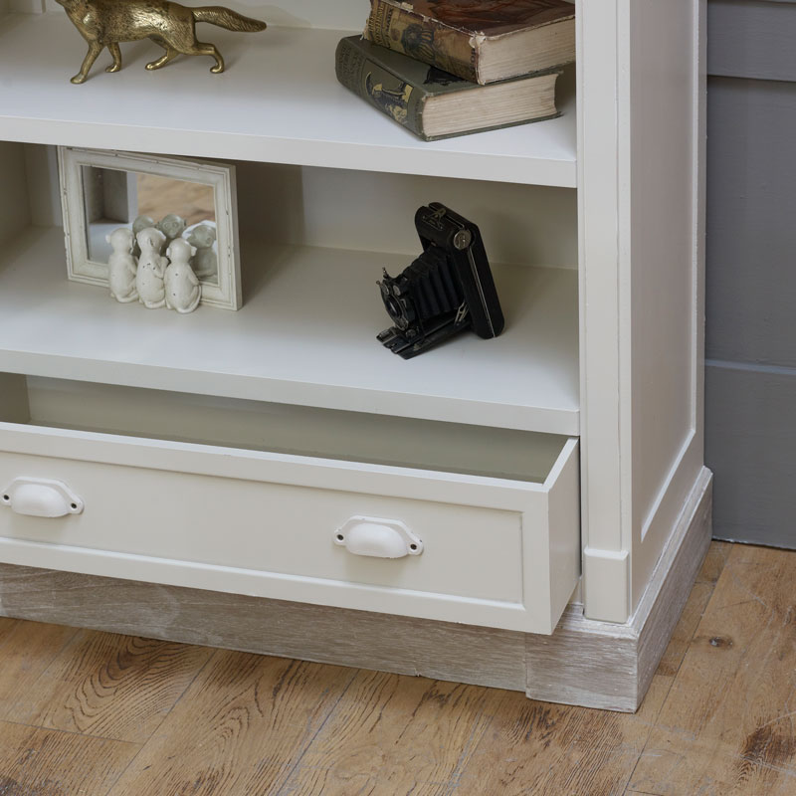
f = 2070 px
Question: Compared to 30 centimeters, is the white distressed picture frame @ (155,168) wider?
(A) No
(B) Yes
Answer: A

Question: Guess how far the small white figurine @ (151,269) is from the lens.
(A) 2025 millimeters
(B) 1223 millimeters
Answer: A

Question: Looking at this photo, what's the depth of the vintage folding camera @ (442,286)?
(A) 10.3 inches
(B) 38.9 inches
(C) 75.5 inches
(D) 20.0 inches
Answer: C

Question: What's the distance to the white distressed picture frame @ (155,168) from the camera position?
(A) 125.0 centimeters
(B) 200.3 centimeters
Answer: B

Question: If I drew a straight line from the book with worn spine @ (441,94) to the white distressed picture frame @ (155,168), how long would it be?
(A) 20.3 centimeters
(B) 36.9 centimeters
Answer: B

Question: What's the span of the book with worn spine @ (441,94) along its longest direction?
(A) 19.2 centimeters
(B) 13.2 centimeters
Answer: A

